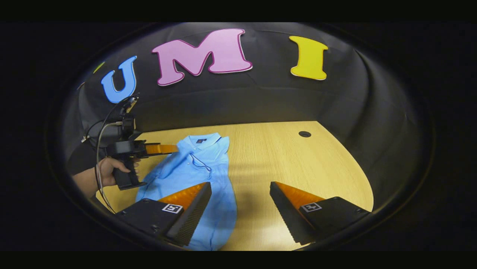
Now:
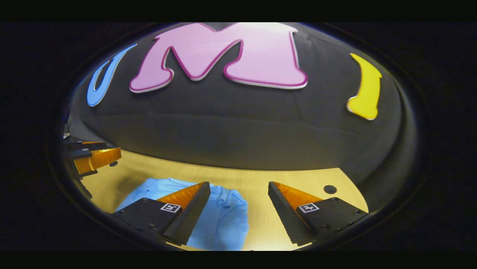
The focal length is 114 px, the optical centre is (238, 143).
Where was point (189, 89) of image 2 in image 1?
[194, 80]
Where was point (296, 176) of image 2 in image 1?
[274, 124]
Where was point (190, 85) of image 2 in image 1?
[194, 78]
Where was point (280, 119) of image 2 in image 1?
[243, 86]
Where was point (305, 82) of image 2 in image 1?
[251, 66]
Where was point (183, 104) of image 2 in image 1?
[192, 88]
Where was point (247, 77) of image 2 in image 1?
[220, 70]
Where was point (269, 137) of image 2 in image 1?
[242, 97]
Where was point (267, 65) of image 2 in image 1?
[228, 63]
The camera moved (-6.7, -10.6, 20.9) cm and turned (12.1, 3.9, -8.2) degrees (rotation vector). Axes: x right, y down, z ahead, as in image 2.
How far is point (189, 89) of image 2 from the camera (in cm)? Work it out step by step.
In image 1: (194, 80)
Lens distortion: too large to triangulate
Depth ≈ 18.0 cm
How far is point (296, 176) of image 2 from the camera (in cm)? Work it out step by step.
In image 1: (274, 124)
Lens distortion: too large to triangulate
Depth ≈ 36.2 cm
